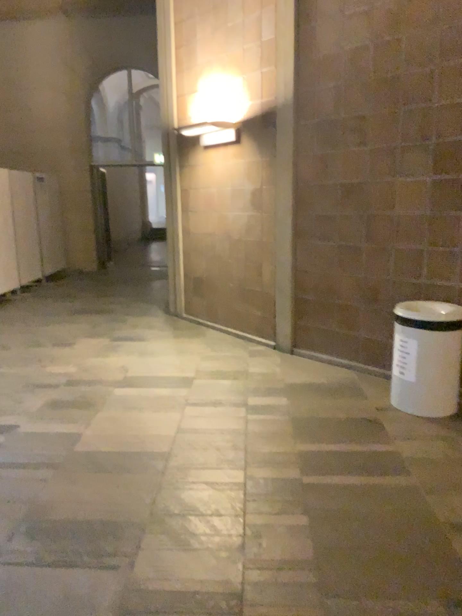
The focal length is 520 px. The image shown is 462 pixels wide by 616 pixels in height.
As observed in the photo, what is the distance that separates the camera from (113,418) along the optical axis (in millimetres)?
3508

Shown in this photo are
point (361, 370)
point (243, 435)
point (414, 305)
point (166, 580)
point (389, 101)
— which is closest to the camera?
point (166, 580)

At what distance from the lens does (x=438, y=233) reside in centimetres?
374

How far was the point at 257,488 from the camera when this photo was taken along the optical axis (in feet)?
8.74

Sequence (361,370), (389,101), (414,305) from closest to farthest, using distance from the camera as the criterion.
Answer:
(414,305) → (389,101) → (361,370)

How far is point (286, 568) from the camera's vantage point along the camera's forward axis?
6.90 ft

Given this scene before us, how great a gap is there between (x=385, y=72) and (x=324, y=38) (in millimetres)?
652

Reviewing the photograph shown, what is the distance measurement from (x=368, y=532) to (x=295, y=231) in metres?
2.87

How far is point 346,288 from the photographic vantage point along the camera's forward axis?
438 cm

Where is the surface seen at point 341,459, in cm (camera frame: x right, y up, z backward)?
(64, -91, -295)

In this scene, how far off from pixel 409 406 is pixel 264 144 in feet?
8.83

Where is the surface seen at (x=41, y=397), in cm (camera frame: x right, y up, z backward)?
(-143, -72, -390)

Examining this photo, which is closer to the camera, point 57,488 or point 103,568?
point 103,568

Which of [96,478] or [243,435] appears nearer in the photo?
[96,478]

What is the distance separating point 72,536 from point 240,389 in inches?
75.4

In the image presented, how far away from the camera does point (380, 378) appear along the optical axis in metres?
4.23

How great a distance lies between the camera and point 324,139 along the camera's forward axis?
4.29 m

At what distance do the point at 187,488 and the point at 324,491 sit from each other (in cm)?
71

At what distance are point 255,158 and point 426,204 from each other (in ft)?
5.88

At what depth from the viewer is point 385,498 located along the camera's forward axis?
2572 millimetres

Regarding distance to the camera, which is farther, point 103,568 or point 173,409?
point 173,409

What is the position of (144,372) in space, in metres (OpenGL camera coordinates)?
(-0.73, -0.61, -4.38)

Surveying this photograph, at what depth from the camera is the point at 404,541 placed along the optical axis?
2248 mm
